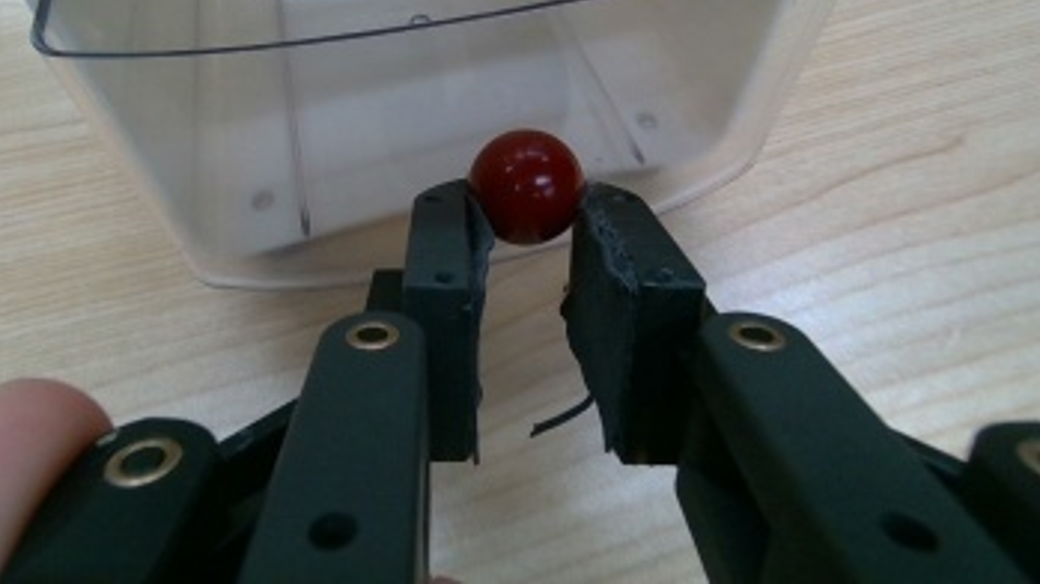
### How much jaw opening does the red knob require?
17 mm

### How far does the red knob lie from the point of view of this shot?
105 mm

